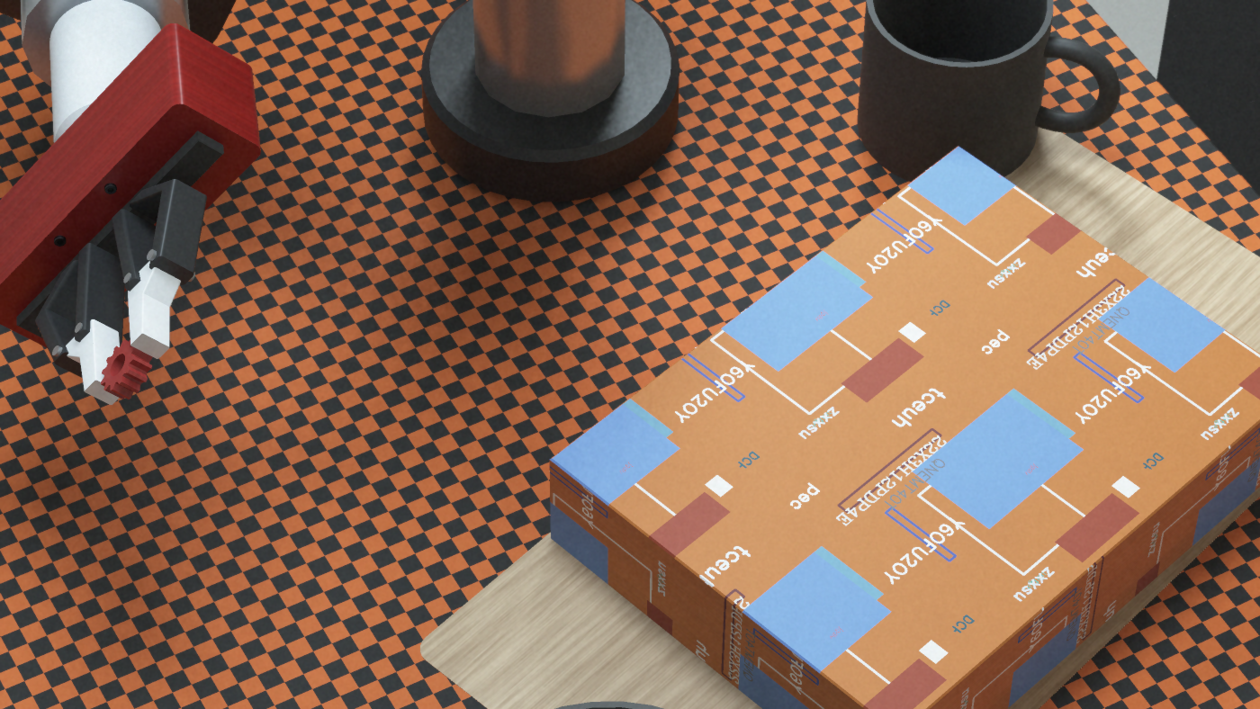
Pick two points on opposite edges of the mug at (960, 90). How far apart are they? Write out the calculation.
True size ≈ 12.1 cm
Edge pixels: (859, 90), (1120, 90)
Size in the image = 1120 − 859 = 261 px
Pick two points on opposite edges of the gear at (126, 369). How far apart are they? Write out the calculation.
True size ≈ 2.0 cm
Edge pixels: (111, 392), (139, 350)
Size in the image = √((139 − 111)² + (392 − 350)²) = 50 px
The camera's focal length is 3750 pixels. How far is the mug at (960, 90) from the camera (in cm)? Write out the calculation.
Depth = focal length × true size ÷ size in the image = 3750 × 12.1 ÷ 261 = 173.9 cm
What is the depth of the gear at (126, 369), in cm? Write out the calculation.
Depth = focal length × true size ÷ size in the image = 3750 × 2.0 ÷ 50 = 150.0 cm
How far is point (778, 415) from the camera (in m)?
1.602
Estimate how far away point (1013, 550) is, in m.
1.556
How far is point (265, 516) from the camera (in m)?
1.636
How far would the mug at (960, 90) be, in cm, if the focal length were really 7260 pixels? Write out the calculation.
Depth = focal length × true size ÷ size in the image = 7260 × 12.1 ÷ 261 = 336.6 cm
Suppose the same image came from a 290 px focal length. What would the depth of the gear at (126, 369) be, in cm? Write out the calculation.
Depth = focal length × true size ÷ size in the image = 290 × 2.0 ÷ 50 = 11.6 cm
